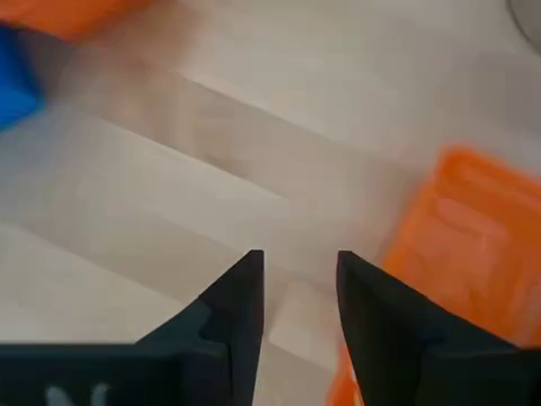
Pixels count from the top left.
### What is the distance between the camera and the spot at pixel (x=77, y=263)?
0.247 metres

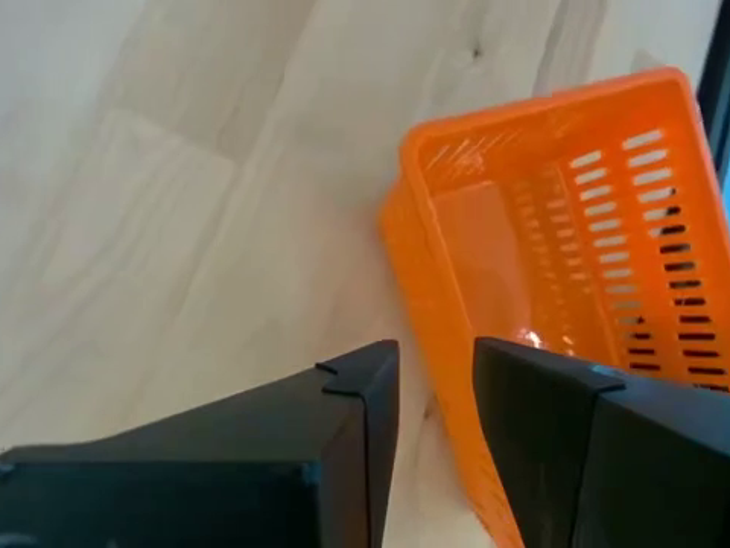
### What is the distance between the camera and the spot at pixel (x=233, y=29)?
0.168 metres

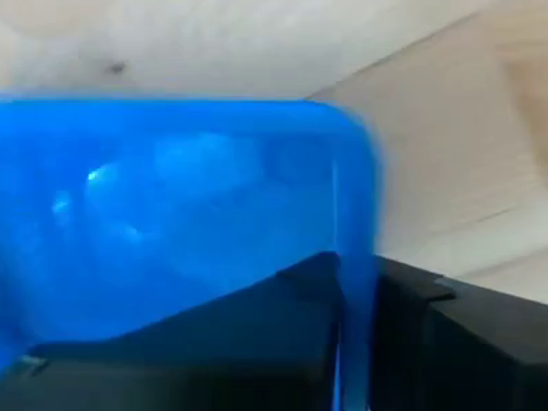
### What is the distance between the camera and the spot at pixel (x=355, y=106)?
0.106 metres

